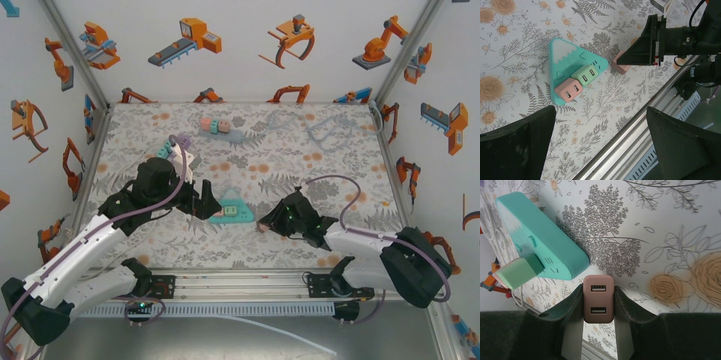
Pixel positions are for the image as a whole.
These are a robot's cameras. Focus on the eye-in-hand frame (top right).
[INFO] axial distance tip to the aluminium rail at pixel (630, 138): 7.1 cm.
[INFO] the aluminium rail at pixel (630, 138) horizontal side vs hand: Right.
